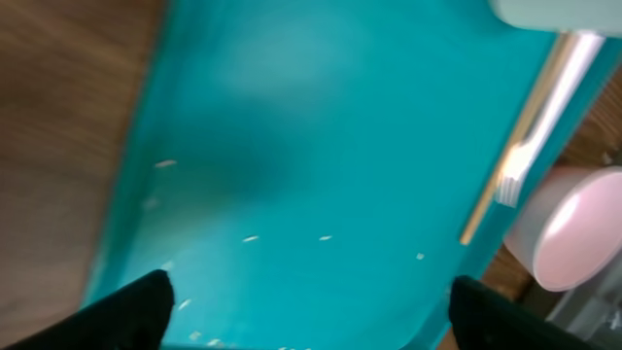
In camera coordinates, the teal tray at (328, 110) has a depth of 0.200m.
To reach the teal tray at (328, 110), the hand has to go right.
